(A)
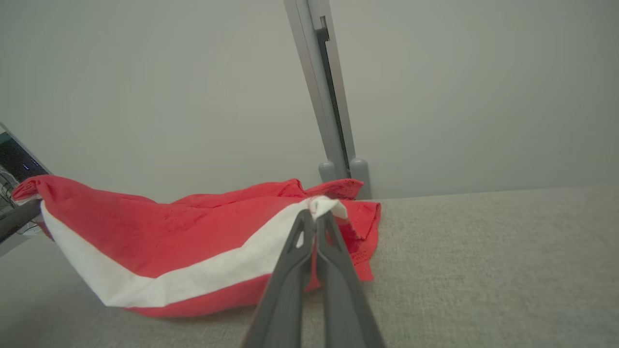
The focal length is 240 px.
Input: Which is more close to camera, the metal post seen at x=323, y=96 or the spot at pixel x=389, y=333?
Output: The spot at pixel x=389, y=333.
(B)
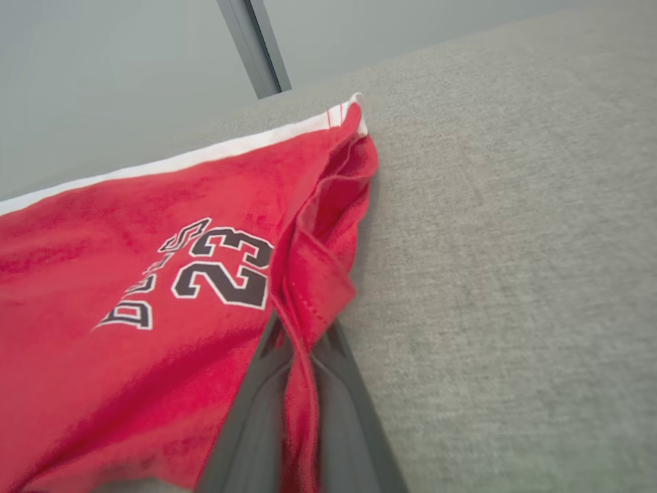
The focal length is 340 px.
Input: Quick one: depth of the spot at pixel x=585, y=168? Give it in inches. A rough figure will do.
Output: Roughly 5 inches.
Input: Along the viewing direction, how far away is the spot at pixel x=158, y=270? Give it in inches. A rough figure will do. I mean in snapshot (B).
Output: Roughly 4 inches.
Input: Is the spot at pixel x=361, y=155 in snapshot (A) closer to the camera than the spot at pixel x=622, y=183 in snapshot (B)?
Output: Nope.
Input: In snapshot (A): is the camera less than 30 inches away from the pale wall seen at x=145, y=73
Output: Yep.
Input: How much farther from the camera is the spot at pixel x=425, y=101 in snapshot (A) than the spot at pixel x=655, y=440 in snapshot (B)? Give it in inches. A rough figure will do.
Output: 14 inches.
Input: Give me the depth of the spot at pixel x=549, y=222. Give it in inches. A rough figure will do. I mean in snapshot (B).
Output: Roughly 4 inches.
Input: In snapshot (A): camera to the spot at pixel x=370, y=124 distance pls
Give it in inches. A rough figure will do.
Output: Roughly 19 inches.
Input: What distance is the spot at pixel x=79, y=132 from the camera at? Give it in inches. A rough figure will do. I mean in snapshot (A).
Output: Roughly 27 inches.
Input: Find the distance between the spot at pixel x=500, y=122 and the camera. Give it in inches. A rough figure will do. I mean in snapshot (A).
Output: Roughly 16 inches.
